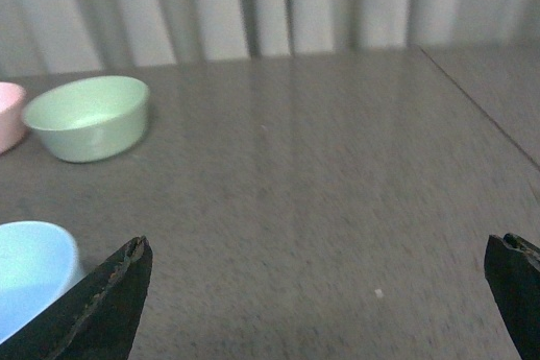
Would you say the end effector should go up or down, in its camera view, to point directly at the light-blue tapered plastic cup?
down
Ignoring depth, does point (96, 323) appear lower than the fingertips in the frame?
yes
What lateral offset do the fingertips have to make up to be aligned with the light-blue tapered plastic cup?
left: 15.0 centimetres
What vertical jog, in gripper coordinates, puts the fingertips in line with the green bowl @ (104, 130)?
down: 10.1 centimetres
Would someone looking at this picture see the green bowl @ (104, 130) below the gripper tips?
no
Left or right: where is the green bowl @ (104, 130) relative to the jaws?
left
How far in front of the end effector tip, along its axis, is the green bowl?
25.7 centimetres
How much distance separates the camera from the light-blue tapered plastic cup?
21.8 centimetres
